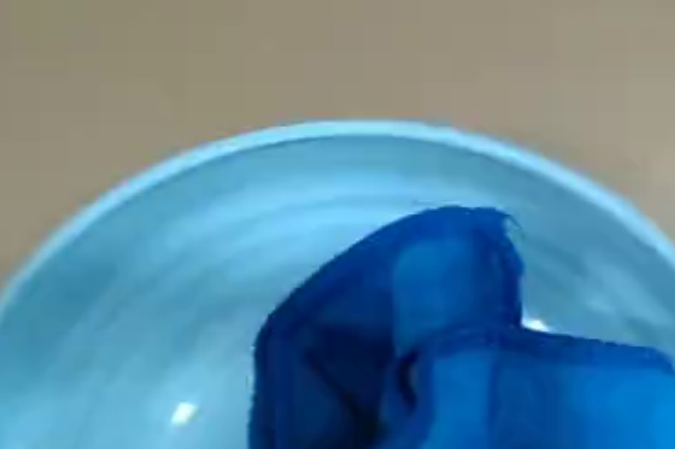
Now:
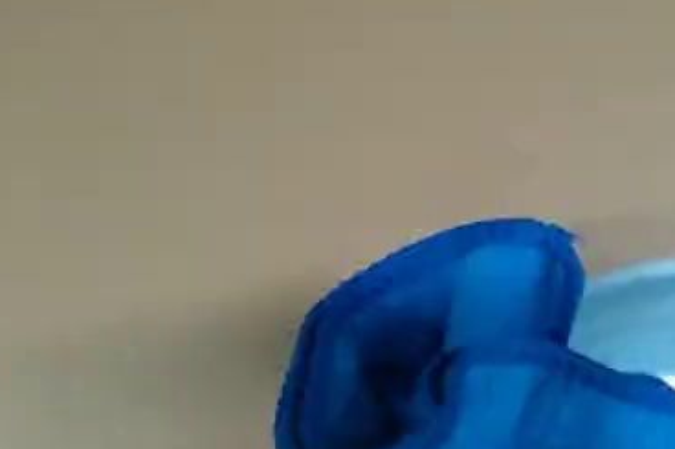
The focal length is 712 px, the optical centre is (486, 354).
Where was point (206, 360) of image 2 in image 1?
out of view
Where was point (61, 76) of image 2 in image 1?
out of view
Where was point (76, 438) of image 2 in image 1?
out of view
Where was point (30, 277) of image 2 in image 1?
out of view
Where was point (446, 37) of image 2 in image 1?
out of view
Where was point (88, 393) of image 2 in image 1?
out of view
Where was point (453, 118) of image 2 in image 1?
out of view
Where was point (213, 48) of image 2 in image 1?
out of view
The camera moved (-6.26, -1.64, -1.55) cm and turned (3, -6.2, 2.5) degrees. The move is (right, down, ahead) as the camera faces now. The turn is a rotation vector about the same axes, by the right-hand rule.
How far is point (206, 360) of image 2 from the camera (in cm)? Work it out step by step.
Same point in image 1: out of view, so can't triangulate
Estimated depth: about 20.4 cm
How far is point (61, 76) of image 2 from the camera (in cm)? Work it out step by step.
Same point in image 1: out of view, so can't triangulate
Estimated depth: about 20.3 cm
